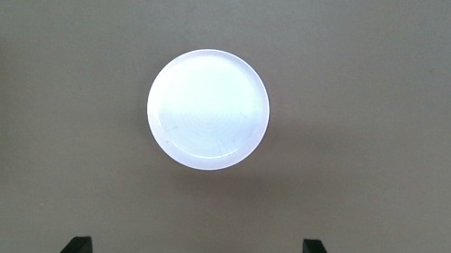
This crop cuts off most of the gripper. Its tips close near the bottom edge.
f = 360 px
Question: To point my fingers straight at the white plate @ 208,102, up or down in my image?
Answer: up

Question: How far ahead along the tool axis is the white plate @ 208,102 from the TCP (mm)? No need to be exact. Leave out the unit.
Answer: 391

